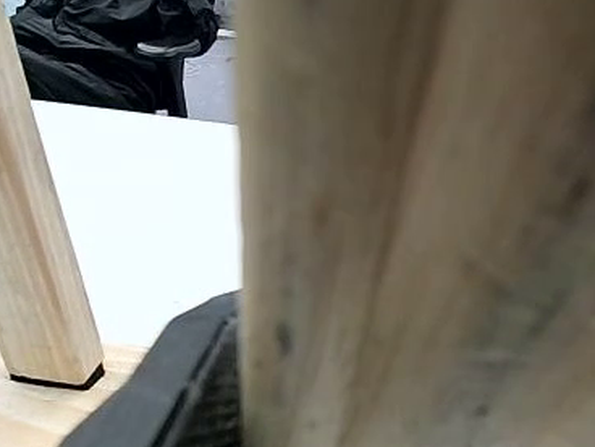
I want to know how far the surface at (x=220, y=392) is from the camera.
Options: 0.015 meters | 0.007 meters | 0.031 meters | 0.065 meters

0.065 meters

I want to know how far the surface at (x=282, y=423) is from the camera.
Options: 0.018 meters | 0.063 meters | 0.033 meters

0.063 meters

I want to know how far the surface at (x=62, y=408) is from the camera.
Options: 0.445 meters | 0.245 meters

0.245 meters

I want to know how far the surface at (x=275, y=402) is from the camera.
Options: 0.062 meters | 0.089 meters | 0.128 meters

0.062 meters

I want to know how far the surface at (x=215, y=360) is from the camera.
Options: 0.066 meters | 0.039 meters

0.066 meters

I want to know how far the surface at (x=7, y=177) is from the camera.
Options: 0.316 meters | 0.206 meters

0.206 meters

